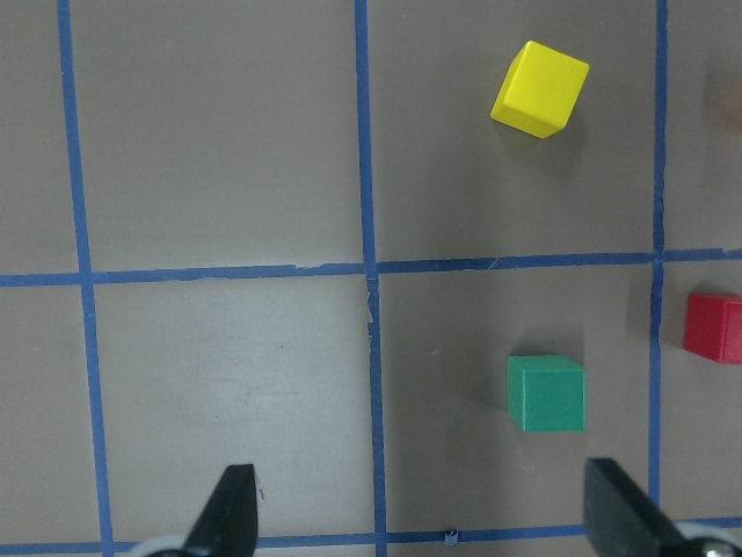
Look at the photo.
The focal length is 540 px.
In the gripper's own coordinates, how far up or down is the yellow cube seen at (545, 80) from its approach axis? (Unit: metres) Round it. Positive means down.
-0.18

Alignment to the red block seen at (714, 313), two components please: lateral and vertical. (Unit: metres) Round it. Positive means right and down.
0.26, 0.00

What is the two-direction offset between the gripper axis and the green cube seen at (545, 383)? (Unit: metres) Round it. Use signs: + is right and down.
0.12, 0.05

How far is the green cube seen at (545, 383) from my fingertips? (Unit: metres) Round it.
0.28

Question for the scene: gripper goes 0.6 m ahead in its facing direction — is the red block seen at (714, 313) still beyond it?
No

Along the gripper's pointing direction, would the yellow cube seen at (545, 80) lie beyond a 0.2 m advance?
Yes

